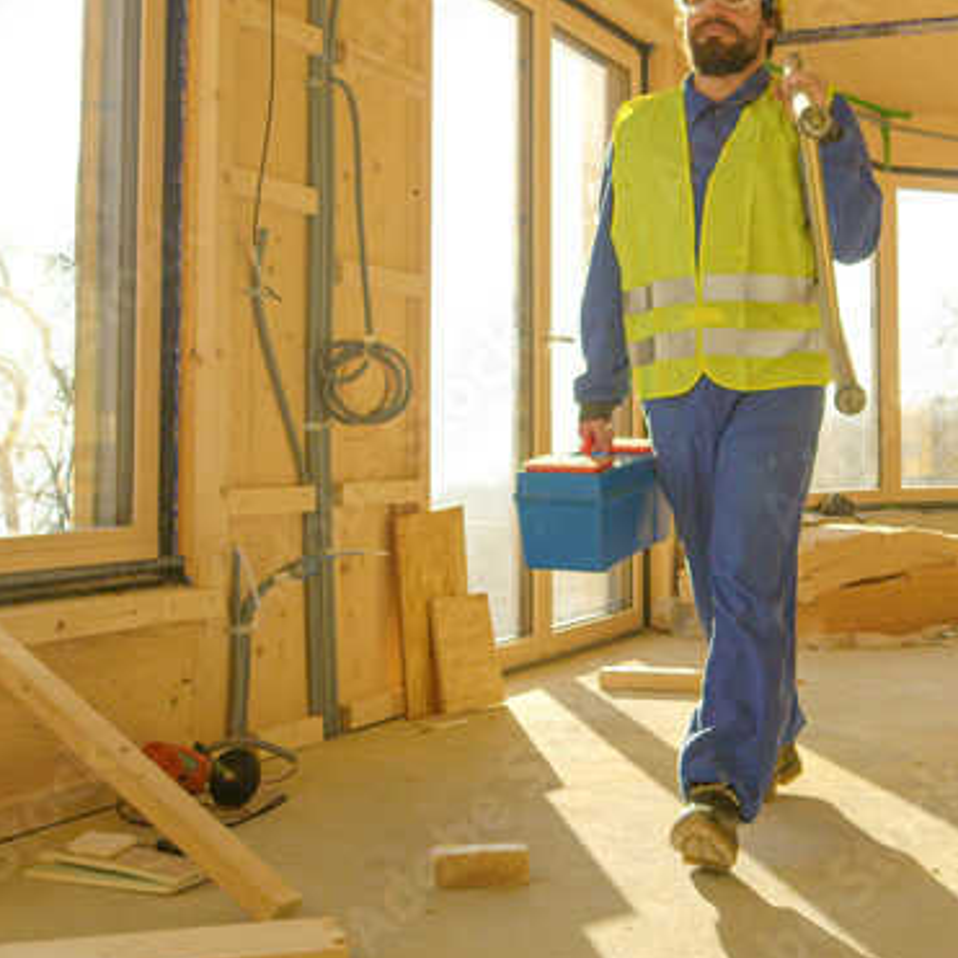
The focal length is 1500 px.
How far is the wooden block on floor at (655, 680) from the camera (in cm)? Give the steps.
Opposite edges: (594, 675), (703, 680)
True size ≈ 39.3 cm
Size in pixels = sqrt((703 - 594)^2 + (680 - 675)^2) = 109 px
Depth = focal length * true size / size in pixels = 1500 * 39.3 / 109 = 540.8 cm
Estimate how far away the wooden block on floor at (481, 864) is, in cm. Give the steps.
Opposite edges: (432, 868), (530, 862)
True size ≈ 19.4 cm
Size in pixels = sqrt((530 - 432)^2 + (868 - 862)^2) = 98 px
Depth = focal length * true size / size in pixels = 1500 * 19.4 / 98 = 296.9 cm
